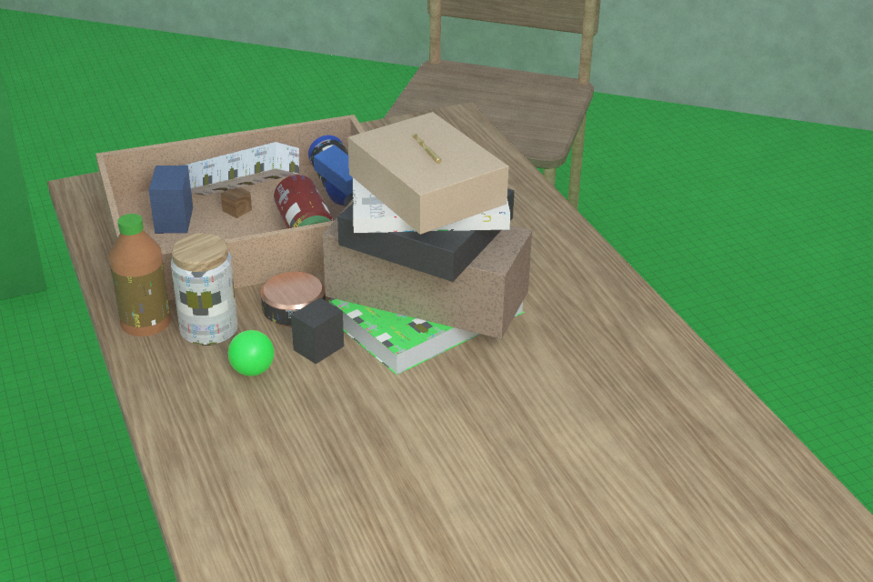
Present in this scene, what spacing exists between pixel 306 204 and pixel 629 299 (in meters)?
0.470

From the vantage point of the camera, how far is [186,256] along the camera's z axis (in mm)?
1522

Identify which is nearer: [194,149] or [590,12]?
[194,149]

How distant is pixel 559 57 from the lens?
3.975 metres

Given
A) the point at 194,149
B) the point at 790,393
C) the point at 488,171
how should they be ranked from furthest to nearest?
the point at 790,393 → the point at 194,149 → the point at 488,171

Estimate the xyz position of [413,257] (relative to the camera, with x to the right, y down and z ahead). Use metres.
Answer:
(-0.028, -0.040, 1.495)

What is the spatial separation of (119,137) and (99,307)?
7.151 ft

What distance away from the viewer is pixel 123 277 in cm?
155.2

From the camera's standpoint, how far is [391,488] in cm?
138.4

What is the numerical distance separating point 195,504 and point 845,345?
2004mm

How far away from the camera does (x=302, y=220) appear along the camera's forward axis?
1.727 metres

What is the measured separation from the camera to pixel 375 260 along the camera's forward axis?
155.9cm

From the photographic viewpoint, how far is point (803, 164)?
3638mm

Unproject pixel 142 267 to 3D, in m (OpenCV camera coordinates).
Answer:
(-0.368, -0.029, 1.545)

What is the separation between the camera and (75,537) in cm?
240.9

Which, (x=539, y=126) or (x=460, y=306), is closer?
(x=460, y=306)

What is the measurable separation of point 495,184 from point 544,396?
0.878ft
